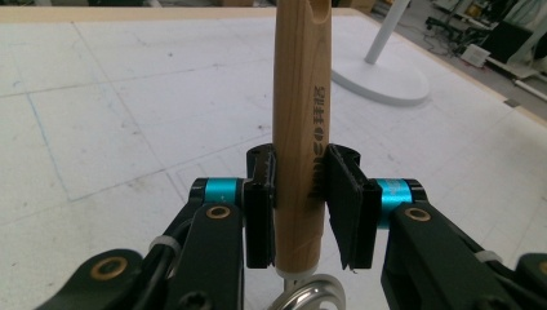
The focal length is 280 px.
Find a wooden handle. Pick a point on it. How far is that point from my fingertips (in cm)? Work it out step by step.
Where the fingertips would meet: at (297, 173), depth ≈ 11.4 cm
Wooden handle: at (302, 27), depth ≈ 9.4 cm
Forward = object depth - fingertip depth = 9.4 - 11.4 = -2.0 cm
Right of the fingertips ≈ 0.0 cm
Down from the fingertips ≈ -5.0 cm
Total distance = √(forward² + right² + down²) = √((-2.0)² + 0.0² + (-5.0)²) = 5.4 cm
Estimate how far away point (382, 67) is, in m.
0.455
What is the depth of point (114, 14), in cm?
37.6
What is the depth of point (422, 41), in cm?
299.8
